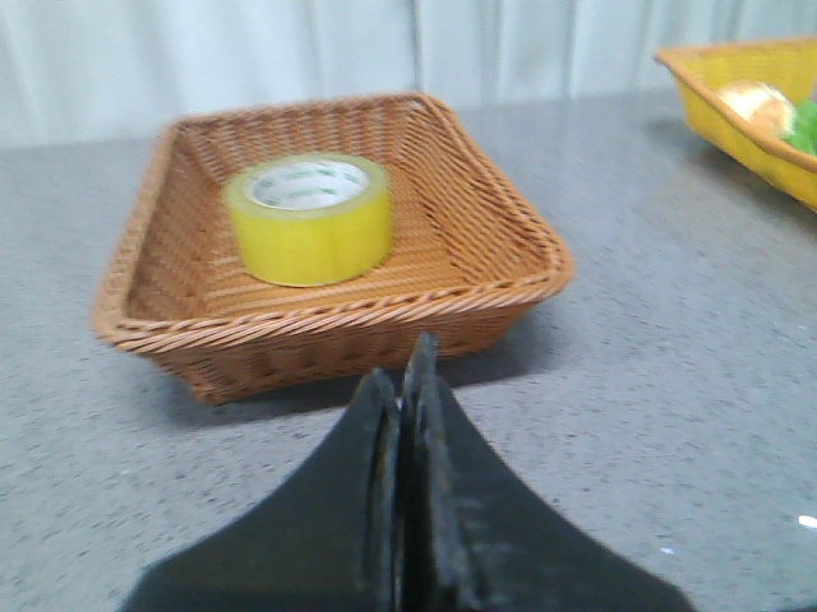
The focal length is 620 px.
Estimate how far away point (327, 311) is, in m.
0.29
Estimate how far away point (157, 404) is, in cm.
34.1
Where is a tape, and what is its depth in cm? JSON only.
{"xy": [310, 213], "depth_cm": 38.9}
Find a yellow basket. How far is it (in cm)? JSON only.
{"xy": [784, 64], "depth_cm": 65.5}
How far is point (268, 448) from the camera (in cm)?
31.1
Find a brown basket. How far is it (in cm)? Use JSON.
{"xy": [475, 258], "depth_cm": 41.3}
